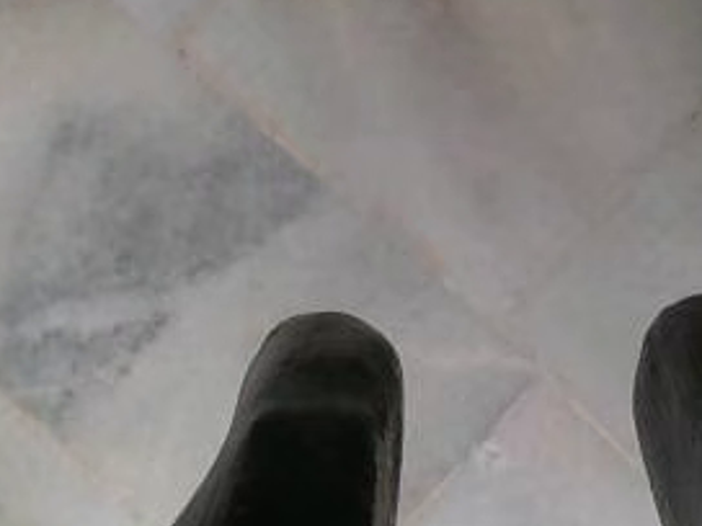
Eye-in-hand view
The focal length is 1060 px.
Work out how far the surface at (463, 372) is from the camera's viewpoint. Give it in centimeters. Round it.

66 centimeters

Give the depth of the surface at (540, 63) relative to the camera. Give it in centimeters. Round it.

65 centimeters

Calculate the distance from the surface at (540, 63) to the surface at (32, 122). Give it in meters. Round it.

0.34 meters

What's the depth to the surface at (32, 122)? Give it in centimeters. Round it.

74 centimeters

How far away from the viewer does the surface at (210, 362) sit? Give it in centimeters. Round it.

71 centimeters

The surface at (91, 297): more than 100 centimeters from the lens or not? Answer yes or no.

no

